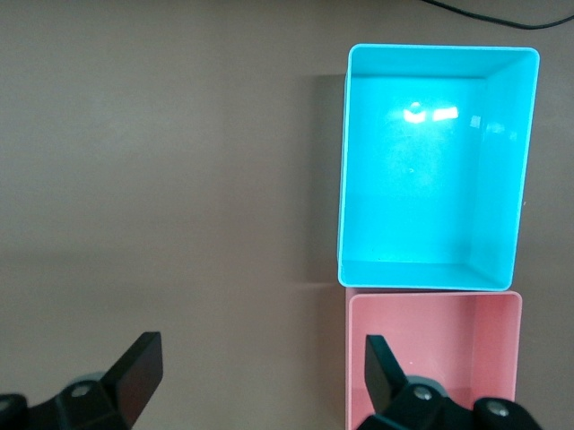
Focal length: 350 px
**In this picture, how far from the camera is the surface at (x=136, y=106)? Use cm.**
Maybe 54.7 cm.

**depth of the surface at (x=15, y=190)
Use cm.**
Close to 57.0 cm.

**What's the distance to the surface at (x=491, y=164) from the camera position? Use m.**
0.519 m or so.

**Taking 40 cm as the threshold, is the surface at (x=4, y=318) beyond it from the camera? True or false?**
True.

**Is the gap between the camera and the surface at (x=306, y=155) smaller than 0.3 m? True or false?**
False.

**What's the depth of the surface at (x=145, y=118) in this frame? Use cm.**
54.9 cm, roughly.

